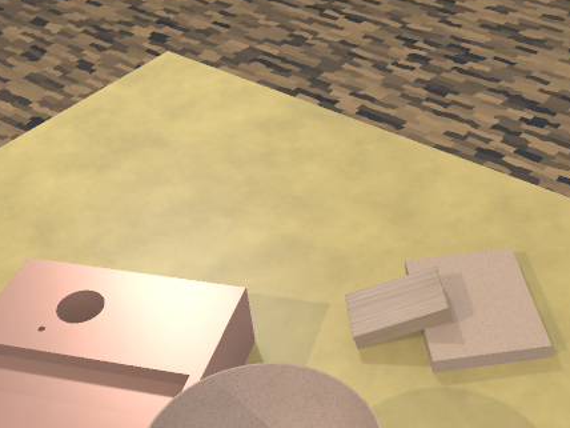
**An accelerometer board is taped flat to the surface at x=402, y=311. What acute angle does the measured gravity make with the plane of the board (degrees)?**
76 degrees

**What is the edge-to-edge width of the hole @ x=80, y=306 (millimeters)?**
35 mm

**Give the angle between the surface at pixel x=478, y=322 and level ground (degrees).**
0 degrees

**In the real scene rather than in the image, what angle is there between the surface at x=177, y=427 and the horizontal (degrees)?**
87 degrees

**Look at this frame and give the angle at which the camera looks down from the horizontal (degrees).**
37 degrees

